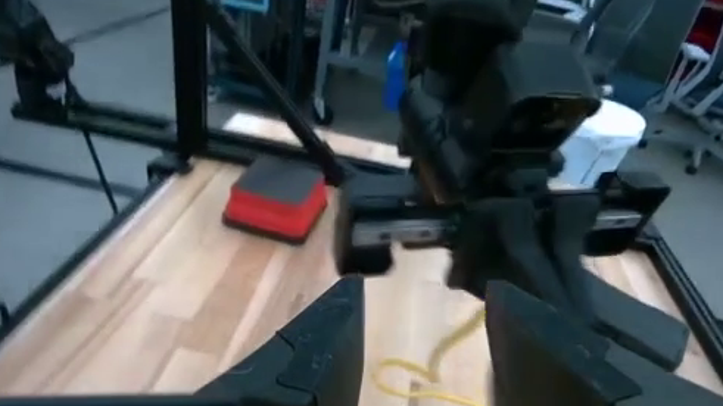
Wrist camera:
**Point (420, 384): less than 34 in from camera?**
Yes.

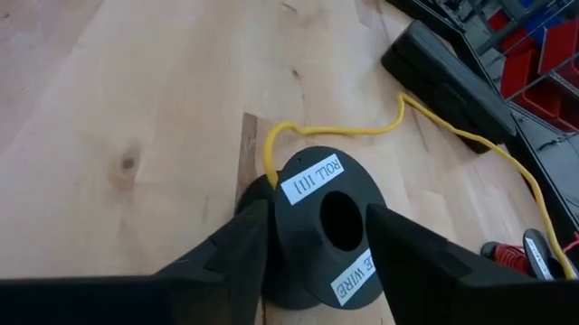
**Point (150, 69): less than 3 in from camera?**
No.

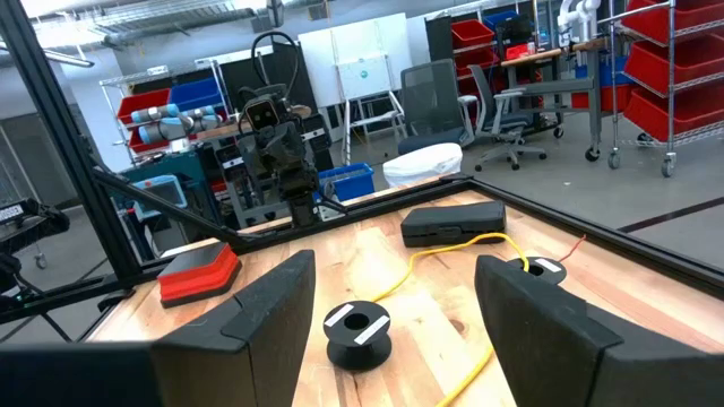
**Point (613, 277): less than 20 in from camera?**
Yes.

